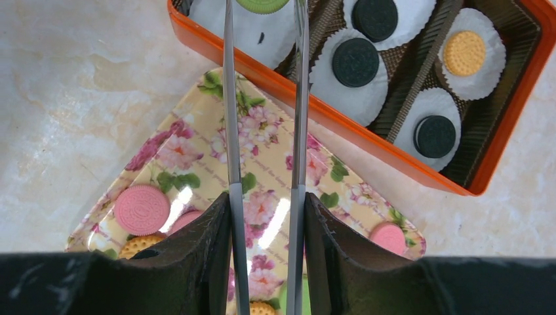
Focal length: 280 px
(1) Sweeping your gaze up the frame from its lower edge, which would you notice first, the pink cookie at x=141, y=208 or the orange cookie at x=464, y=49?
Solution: The pink cookie
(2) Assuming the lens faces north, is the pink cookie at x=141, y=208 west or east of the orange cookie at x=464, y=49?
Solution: West
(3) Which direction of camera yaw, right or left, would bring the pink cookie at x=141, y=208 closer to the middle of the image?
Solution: Left
